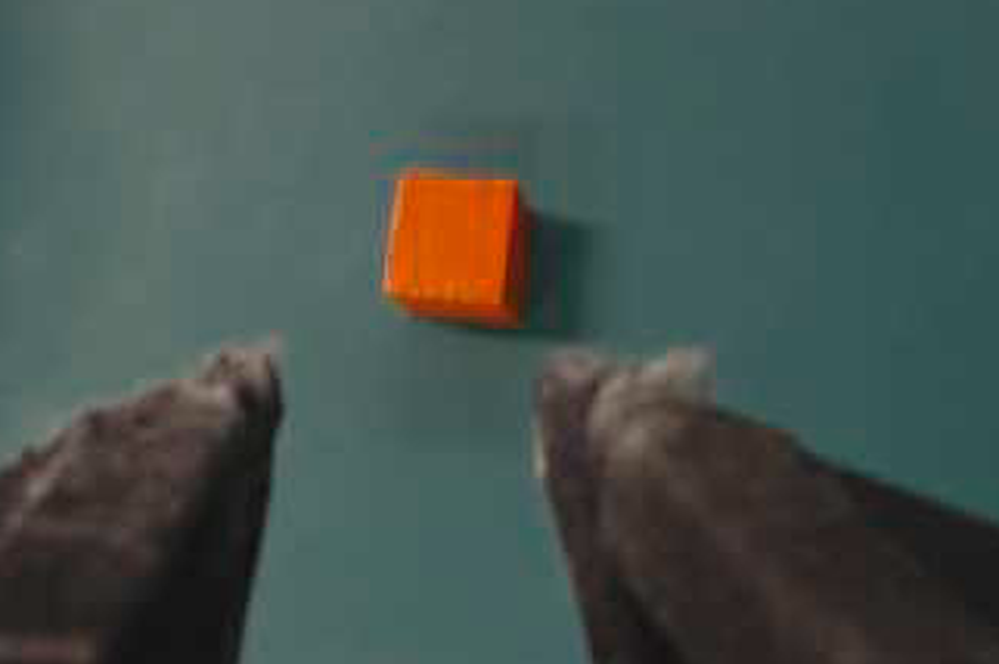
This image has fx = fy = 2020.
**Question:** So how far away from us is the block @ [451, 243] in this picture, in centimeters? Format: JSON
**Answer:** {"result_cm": 39.9}

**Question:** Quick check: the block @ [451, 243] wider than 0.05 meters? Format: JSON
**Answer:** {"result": false}

